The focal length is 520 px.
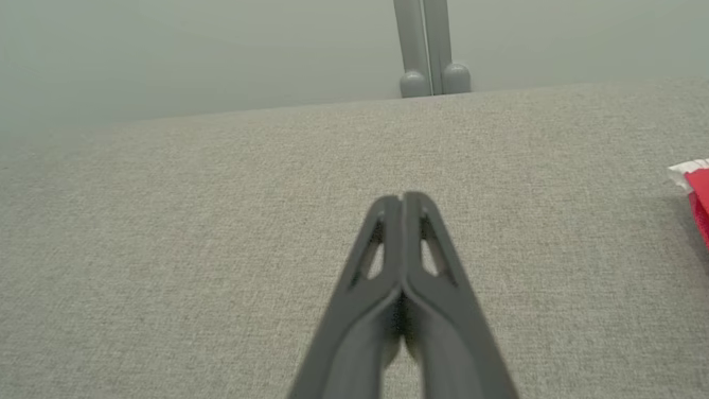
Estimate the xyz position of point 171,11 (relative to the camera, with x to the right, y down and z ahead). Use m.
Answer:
(-0.252, -0.259, 0.716)

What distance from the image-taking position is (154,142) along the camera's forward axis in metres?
0.449

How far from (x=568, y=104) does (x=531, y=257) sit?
0.170 m

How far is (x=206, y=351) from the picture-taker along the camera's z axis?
26.2 centimetres

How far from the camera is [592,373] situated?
213 millimetres

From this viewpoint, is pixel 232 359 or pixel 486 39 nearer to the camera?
pixel 232 359

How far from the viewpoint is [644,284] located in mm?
239

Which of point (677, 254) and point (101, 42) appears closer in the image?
point (677, 254)

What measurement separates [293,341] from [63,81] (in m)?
0.737

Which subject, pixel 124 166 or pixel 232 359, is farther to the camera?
pixel 124 166

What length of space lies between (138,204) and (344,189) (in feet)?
0.488

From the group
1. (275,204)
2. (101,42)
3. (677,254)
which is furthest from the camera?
(101,42)

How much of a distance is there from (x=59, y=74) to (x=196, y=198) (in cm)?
58.8

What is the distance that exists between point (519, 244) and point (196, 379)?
17.2 cm

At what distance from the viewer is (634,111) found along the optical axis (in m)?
0.358

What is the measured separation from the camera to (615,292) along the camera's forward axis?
0.784ft

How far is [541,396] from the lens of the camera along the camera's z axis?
0.210 metres

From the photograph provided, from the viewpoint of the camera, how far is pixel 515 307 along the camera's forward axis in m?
0.243

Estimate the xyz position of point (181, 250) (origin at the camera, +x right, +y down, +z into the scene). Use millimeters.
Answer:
(-104, 31, 322)

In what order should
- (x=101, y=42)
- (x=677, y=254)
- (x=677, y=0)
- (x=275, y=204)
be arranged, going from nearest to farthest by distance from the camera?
(x=677, y=254)
(x=275, y=204)
(x=677, y=0)
(x=101, y=42)

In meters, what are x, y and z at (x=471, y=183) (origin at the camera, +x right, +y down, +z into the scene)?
(0.072, -0.010, 0.319)

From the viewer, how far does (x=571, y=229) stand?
0.273m

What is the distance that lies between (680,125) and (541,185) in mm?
117
